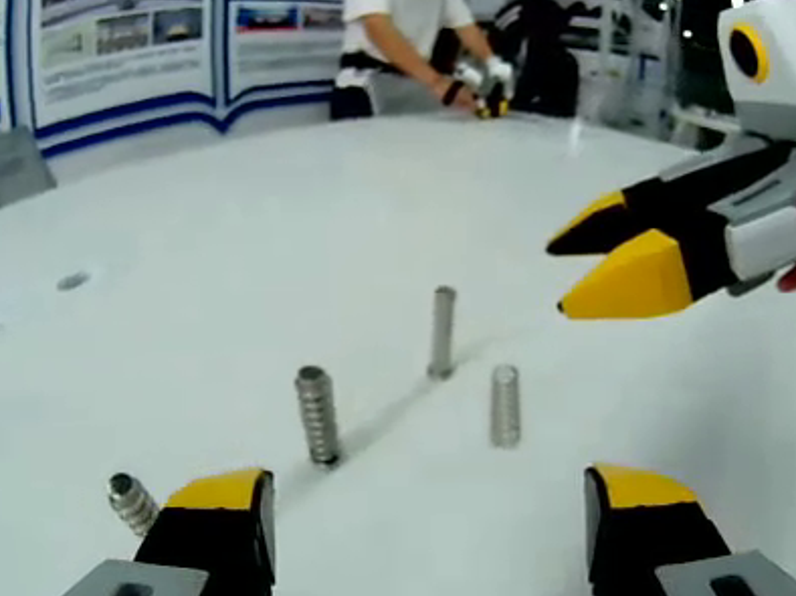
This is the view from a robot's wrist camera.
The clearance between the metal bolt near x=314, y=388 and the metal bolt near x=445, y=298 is 0.078m.
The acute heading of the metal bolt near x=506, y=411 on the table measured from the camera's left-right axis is 81 deg.
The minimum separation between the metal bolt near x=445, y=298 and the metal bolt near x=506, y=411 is 0.025m.
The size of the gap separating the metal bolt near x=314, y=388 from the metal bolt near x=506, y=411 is 0.078m.
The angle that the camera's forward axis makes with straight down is 59 deg.
